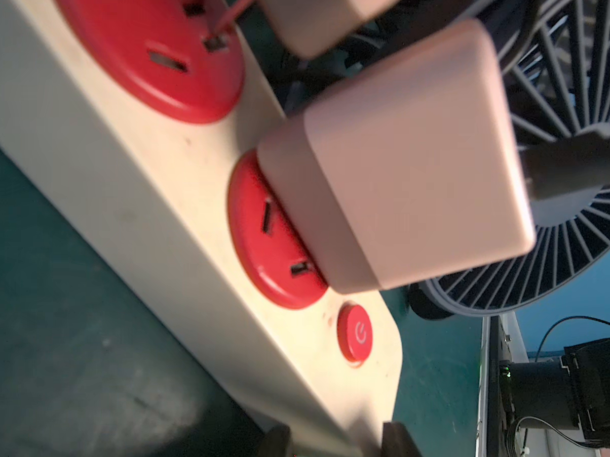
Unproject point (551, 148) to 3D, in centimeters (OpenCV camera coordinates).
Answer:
(4.9, -1.5, 6.2)

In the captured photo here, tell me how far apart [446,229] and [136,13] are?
6.6 centimetres

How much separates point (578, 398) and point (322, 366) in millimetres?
354

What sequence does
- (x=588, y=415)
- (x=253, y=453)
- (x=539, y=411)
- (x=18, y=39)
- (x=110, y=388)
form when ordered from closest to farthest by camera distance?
1. (x=18, y=39)
2. (x=110, y=388)
3. (x=253, y=453)
4. (x=588, y=415)
5. (x=539, y=411)

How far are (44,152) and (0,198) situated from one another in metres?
0.01

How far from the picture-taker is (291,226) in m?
0.08

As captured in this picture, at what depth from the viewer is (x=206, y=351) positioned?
0.273 ft

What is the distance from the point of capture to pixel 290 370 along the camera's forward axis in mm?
76

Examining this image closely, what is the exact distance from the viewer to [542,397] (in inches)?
12.73

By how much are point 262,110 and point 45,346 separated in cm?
6.1

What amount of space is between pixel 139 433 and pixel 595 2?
0.13 metres

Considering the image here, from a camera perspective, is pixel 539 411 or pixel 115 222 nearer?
pixel 115 222

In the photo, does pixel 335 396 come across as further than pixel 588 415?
No

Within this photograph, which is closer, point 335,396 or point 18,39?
point 18,39

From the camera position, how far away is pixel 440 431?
0.21 metres

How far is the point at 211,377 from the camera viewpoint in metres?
0.09

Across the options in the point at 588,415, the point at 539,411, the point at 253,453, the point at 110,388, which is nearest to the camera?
the point at 110,388

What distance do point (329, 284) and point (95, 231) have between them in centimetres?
4.9

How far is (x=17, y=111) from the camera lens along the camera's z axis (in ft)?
0.19

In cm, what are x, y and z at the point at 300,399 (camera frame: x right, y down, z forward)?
(-0.1, 3.8, 8.2)

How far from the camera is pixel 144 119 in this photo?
60 mm

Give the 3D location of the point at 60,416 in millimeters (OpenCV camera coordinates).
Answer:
(-43, 31, 66)

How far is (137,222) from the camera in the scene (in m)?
0.07
